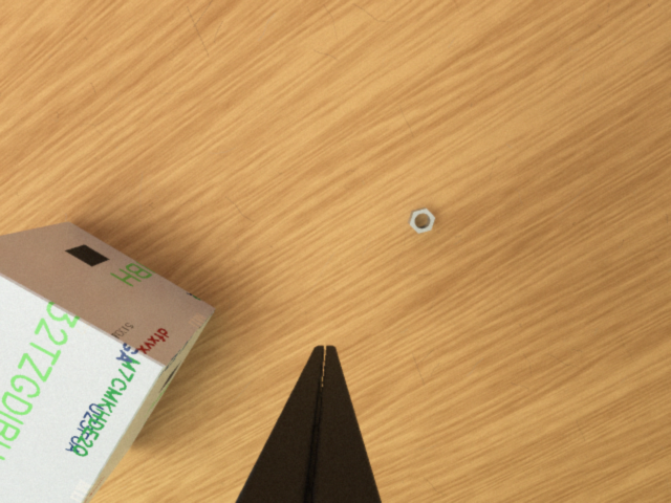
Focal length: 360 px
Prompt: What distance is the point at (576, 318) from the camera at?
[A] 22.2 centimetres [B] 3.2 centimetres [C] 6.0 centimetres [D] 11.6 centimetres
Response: [A] 22.2 centimetres

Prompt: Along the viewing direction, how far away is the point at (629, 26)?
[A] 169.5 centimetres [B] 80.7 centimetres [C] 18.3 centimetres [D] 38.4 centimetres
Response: [C] 18.3 centimetres

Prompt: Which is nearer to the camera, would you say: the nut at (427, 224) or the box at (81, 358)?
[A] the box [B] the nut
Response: [A] the box

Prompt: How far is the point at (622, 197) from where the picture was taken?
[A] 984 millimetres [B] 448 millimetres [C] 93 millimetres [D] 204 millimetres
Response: [D] 204 millimetres

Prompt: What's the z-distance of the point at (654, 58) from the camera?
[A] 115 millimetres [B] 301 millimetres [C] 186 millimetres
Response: [C] 186 millimetres

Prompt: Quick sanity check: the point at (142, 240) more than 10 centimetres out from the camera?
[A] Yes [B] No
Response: [A] Yes

